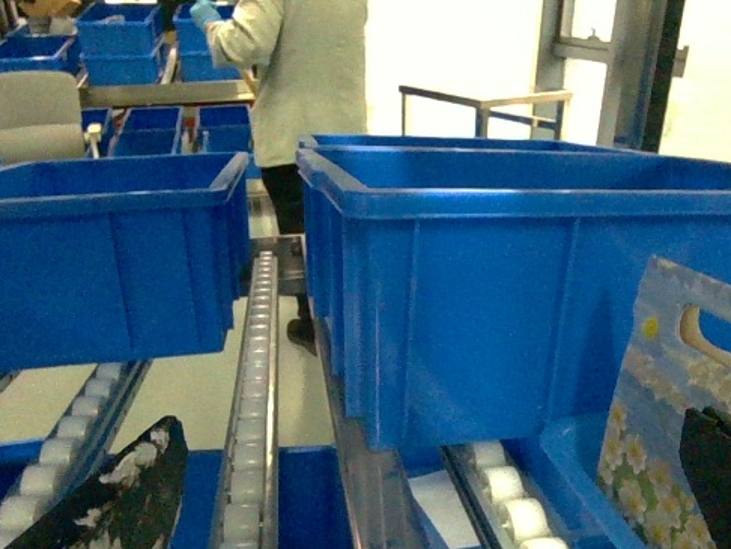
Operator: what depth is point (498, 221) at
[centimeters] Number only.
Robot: 35.0
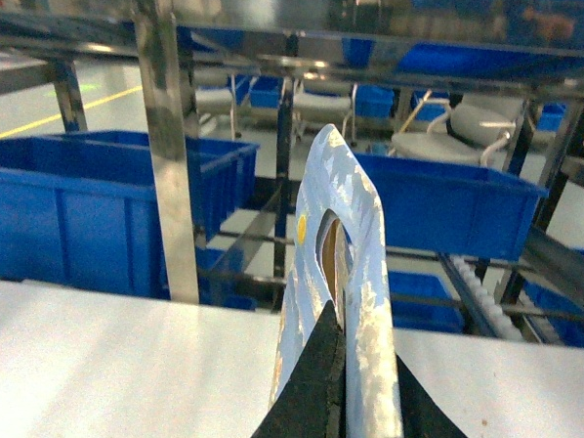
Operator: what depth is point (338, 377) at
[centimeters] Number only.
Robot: 7.2
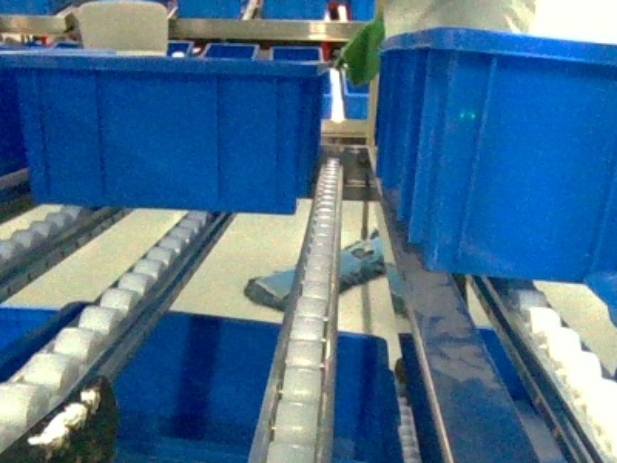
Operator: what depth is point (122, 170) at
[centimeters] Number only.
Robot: 70.3
